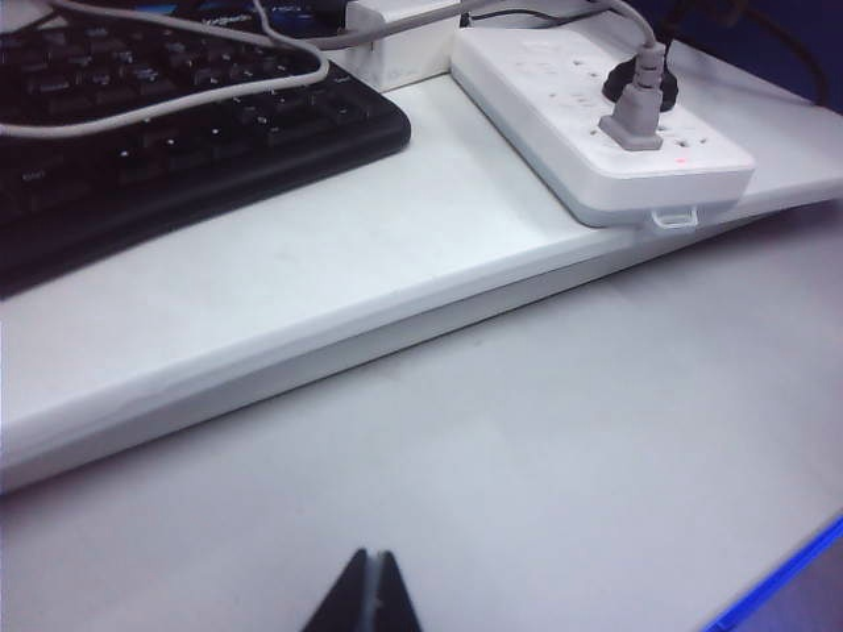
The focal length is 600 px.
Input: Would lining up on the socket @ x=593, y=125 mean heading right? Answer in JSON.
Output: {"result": true}
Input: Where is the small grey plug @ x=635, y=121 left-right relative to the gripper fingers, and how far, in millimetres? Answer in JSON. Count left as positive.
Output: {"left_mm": -96}
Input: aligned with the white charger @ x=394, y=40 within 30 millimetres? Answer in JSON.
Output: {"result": false}
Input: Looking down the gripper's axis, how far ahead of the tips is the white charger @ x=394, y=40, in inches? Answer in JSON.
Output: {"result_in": 12.3}
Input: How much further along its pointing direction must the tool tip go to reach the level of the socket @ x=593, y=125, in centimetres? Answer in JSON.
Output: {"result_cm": 22.2}
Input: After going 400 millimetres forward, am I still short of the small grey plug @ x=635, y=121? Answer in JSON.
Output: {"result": false}
